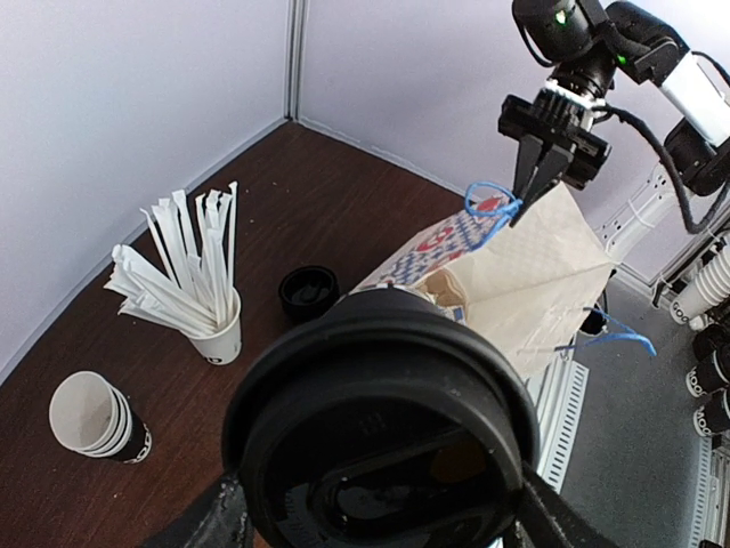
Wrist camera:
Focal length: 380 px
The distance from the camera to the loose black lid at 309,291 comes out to 579 millimetres.
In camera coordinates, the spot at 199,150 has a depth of 703 millimetres.
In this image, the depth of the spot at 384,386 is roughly 74 millimetres.
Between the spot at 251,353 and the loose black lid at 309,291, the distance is 128 millimetres.
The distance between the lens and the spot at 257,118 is 827 millimetres.
